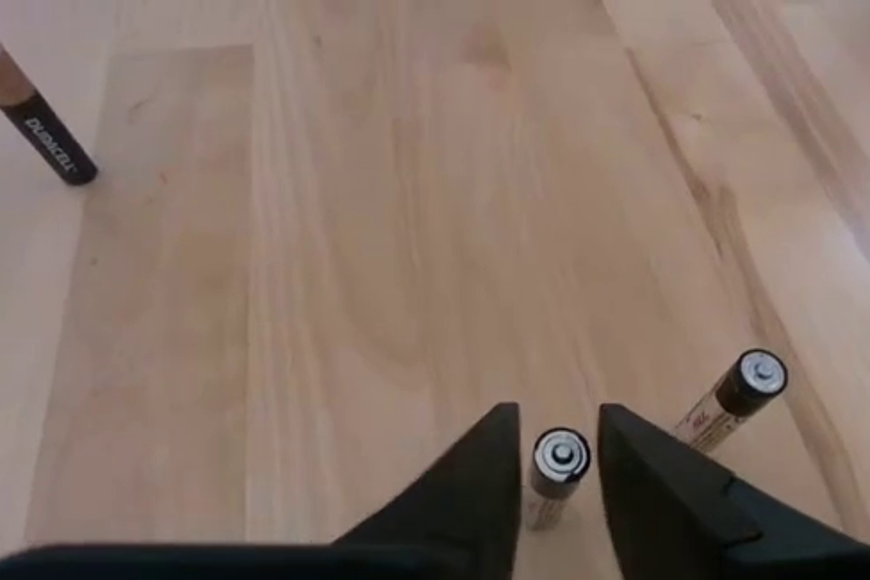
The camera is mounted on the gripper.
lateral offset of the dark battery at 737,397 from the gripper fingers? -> Right: 3.4 centimeters
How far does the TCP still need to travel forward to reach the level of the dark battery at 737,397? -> About 0.7 centimeters
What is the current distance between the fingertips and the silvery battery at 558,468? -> About 1.2 centimeters
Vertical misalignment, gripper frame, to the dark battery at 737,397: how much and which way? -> Up: 0.3 centimeters
